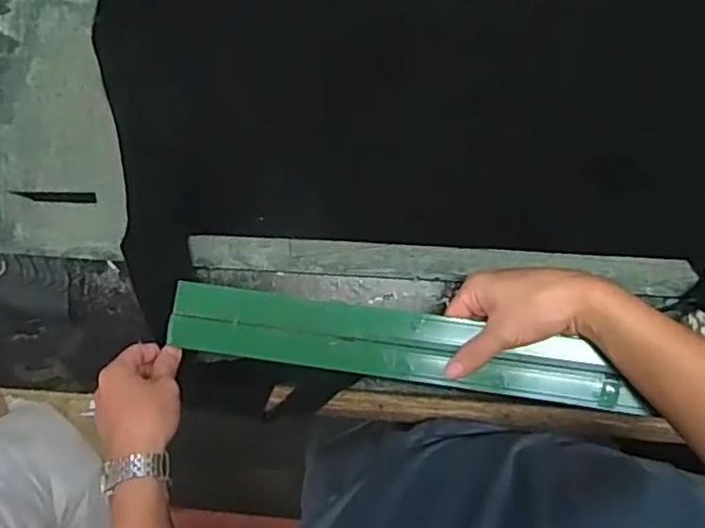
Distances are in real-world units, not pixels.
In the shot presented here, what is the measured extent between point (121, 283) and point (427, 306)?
1.044ft

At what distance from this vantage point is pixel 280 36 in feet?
2.135

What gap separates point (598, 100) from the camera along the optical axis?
0.642 m

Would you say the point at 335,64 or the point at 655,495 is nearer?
the point at 655,495

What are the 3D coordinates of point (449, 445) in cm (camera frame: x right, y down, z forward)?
(7.4, 13.9, 49.3)

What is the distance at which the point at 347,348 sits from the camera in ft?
1.951

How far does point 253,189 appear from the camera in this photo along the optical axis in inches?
25.48

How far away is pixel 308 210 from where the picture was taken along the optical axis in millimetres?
645

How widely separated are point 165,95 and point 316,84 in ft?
0.498

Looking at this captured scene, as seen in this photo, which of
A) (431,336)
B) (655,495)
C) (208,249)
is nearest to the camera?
(655,495)

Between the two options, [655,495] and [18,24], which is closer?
[655,495]

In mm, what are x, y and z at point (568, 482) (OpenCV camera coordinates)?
(119, 120, 354)

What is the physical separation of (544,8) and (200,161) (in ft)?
1.223

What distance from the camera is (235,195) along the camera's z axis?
0.646 meters

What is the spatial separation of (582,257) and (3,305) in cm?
58.9

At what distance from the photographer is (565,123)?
0.654m

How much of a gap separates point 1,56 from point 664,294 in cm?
70.7

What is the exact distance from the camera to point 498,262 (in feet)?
2.056

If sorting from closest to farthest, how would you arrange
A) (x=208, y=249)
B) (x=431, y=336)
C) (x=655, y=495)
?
1. (x=655, y=495)
2. (x=431, y=336)
3. (x=208, y=249)

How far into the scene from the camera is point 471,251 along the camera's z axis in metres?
0.642

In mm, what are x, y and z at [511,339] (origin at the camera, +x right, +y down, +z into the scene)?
(133, 64, 541)

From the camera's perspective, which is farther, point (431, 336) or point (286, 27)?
point (286, 27)

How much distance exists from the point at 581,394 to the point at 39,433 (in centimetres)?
137.6
